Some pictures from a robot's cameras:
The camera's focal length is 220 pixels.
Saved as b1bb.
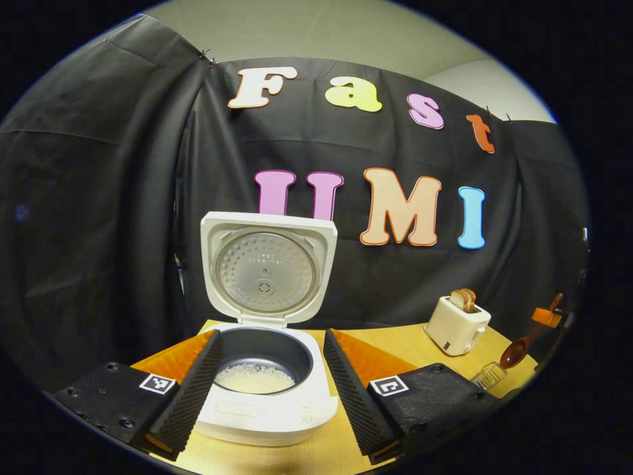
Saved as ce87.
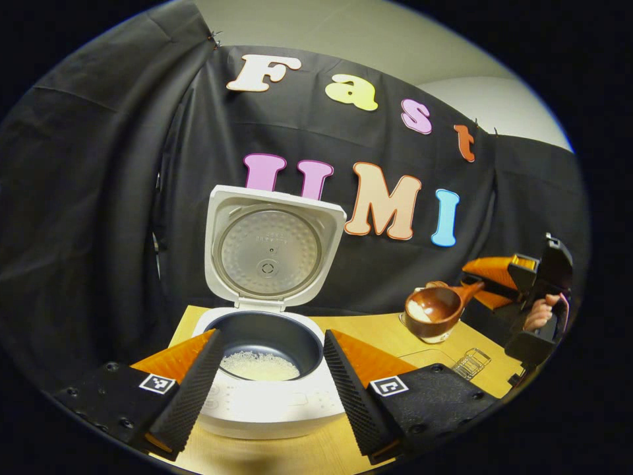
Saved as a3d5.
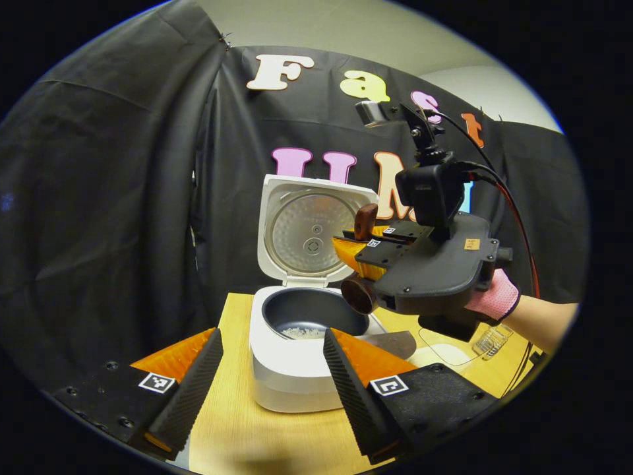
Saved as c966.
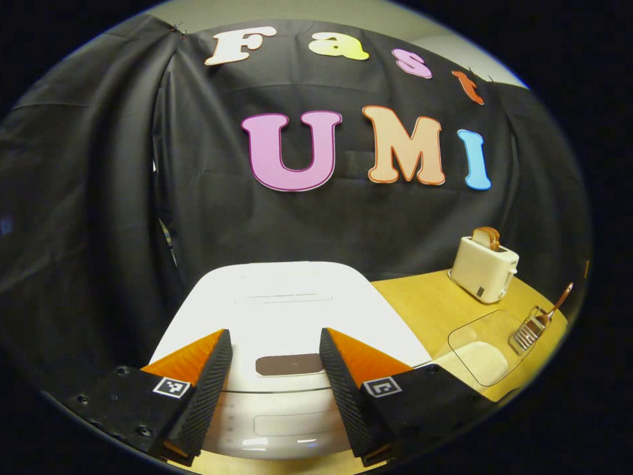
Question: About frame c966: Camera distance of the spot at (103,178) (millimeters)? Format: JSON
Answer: {"estimate_mm": 276}

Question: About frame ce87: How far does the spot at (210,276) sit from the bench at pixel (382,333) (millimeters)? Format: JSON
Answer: {"estimate_mm": 610}

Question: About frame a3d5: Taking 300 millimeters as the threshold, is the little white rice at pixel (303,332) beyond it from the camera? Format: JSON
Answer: {"estimate": true}

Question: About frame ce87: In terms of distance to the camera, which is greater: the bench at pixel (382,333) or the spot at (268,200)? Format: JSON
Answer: {"estimate": "bench at pixel (382,333)"}

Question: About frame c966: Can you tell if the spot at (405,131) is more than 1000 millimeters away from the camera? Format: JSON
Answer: {"estimate": false}

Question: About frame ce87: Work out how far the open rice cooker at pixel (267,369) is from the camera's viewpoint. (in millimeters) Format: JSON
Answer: {"estimate_mm": 324}

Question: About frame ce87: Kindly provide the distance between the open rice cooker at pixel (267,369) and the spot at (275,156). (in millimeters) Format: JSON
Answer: {"estimate_mm": 688}

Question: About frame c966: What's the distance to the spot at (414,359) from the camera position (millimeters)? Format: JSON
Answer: {"estimate_mm": 127}

